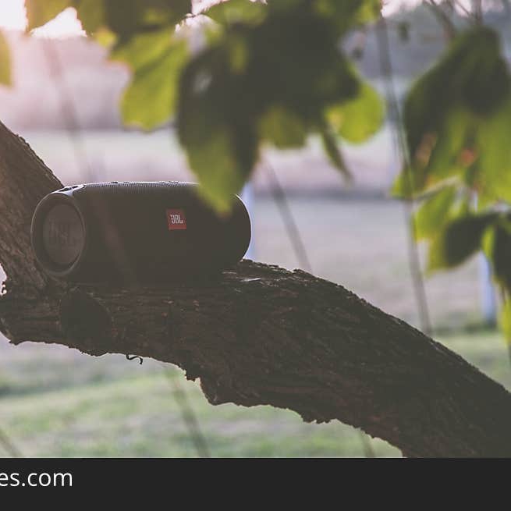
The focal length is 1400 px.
* **length of the black bluetooth speaker @ <136, 233>:** 0.21 m
* **camera range to the black bluetooth speaker @ <136, 233>:** 1.36 m
